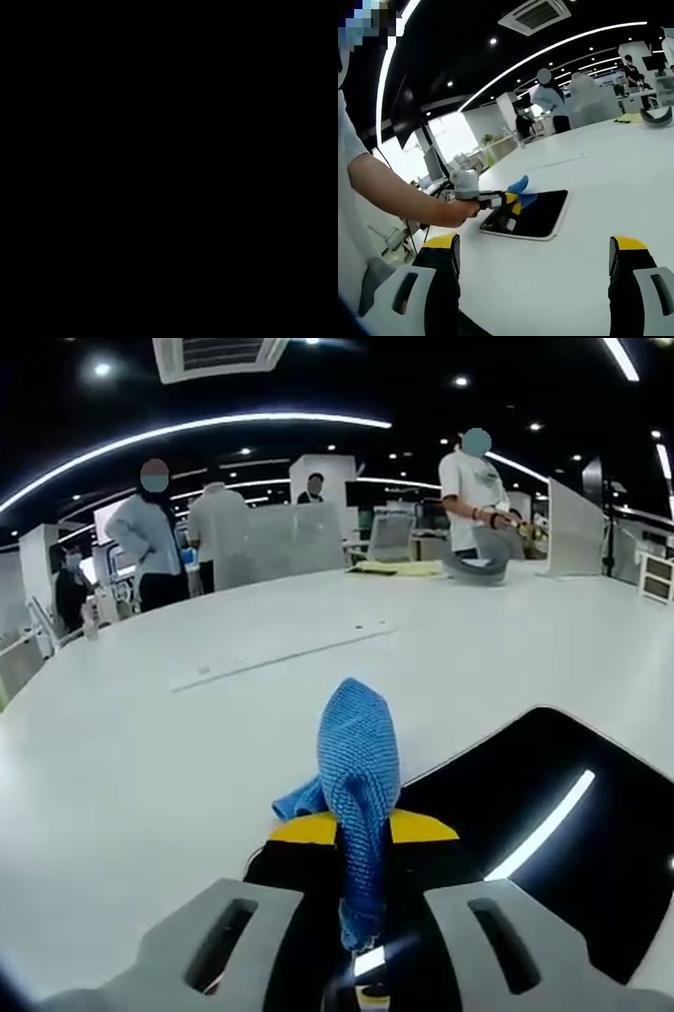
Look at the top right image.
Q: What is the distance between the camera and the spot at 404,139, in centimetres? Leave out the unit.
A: 97.6
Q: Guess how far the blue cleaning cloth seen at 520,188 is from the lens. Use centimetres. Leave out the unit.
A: 44.5
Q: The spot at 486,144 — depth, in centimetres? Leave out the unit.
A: 469.0
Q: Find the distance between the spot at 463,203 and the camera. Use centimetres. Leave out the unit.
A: 35.4
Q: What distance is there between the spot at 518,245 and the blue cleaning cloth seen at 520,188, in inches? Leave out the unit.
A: 7.9
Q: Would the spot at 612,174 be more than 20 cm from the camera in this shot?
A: yep
